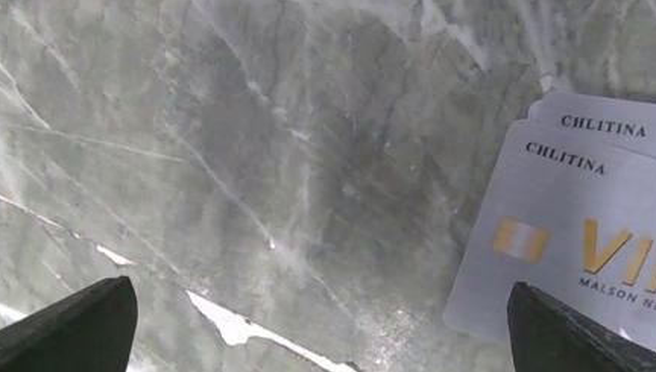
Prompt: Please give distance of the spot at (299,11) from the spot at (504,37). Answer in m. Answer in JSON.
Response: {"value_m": 0.048}

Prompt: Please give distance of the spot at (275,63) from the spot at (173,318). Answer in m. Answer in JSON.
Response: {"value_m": 0.079}

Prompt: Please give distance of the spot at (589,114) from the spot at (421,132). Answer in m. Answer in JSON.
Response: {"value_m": 0.038}

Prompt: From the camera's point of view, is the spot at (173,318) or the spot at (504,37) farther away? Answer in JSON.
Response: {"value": "spot at (173,318)"}

